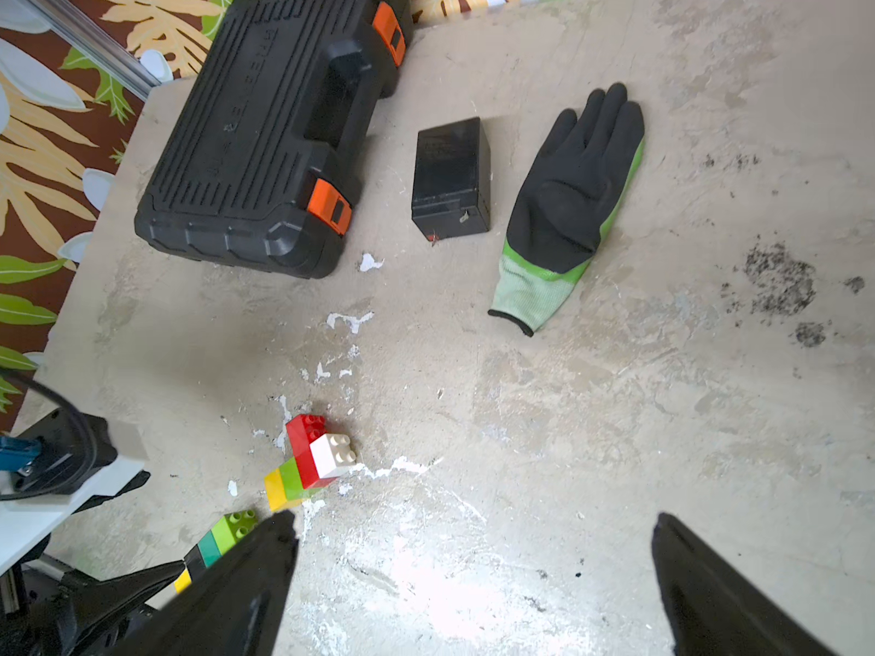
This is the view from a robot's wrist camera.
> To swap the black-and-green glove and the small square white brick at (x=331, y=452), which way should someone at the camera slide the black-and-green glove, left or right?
Left.
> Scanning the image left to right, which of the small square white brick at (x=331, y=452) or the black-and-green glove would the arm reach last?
The black-and-green glove.
